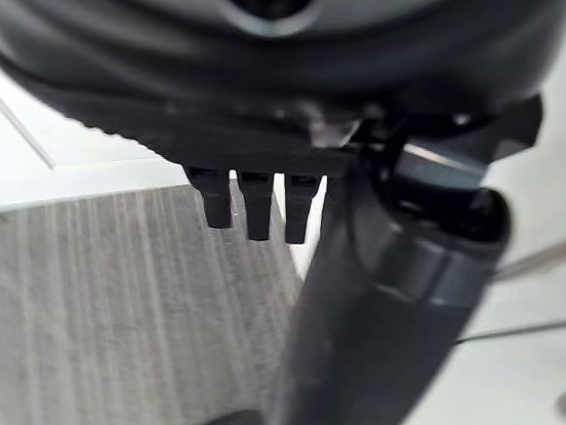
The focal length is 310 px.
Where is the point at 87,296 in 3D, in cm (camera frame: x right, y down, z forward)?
(-37.1, 16.1, 61.3)

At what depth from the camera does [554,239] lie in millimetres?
126

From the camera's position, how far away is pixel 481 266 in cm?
5.1

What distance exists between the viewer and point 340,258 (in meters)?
0.060

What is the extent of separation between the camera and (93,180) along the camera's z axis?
65.4 cm

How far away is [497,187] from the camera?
0.474ft

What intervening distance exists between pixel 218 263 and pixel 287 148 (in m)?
0.631

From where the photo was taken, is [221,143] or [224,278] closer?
[221,143]

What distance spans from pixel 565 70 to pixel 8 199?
82.0cm

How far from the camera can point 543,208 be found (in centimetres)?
12.7

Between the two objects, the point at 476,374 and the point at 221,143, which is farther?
the point at 476,374

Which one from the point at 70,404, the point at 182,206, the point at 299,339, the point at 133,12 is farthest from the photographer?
the point at 182,206

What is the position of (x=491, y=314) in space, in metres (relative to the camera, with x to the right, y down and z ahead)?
(0.118, 0.058, 0.165)

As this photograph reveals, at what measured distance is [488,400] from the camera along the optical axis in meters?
0.182

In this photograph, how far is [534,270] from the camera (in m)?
0.138

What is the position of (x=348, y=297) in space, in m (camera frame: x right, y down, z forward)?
(0.013, 0.017, 0.059)

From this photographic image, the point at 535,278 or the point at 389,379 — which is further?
the point at 535,278

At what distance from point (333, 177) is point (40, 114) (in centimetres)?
56.5

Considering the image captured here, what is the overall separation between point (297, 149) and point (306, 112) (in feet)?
0.034

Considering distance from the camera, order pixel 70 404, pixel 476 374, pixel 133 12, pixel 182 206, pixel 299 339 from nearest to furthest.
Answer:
pixel 133 12 → pixel 299 339 → pixel 476 374 → pixel 70 404 → pixel 182 206

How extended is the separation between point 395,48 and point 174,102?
0.039m

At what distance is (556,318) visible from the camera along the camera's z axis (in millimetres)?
131

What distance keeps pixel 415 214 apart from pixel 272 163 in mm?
44
